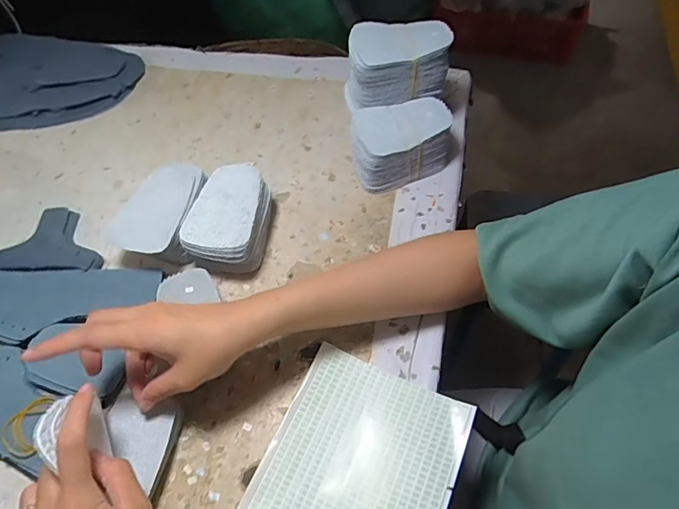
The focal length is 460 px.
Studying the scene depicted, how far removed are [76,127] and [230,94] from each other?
20.6 cm

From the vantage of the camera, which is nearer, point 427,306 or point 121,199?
point 427,306

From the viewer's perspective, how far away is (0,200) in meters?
0.555

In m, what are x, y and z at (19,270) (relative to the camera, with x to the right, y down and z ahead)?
(-0.330, 0.016, 0.480)

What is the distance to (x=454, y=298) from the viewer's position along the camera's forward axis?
0.408 meters

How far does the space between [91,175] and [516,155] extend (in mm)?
1444

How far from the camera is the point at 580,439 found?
26.4 centimetres

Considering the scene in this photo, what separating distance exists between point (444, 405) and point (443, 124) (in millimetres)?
283

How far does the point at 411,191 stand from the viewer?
20.29 inches

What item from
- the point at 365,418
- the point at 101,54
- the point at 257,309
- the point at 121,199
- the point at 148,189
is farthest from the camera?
the point at 101,54

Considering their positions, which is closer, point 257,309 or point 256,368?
point 257,309

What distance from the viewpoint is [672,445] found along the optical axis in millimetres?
221

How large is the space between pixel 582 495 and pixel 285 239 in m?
0.341

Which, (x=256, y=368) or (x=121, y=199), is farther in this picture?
(x=121, y=199)

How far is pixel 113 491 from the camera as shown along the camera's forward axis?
304 millimetres

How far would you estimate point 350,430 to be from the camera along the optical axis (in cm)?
38.4

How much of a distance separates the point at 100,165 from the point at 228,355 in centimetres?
36.2

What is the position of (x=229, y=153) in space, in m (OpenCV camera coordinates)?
(-0.135, -0.124, 0.571)

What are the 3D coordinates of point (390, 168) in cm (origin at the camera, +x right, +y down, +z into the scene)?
(5.4, -9.1, 49.2)

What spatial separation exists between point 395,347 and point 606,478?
20.3 cm

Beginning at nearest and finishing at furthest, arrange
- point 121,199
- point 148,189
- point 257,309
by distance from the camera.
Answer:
1. point 257,309
2. point 148,189
3. point 121,199

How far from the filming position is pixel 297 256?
0.481 m

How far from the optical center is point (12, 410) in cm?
40.1
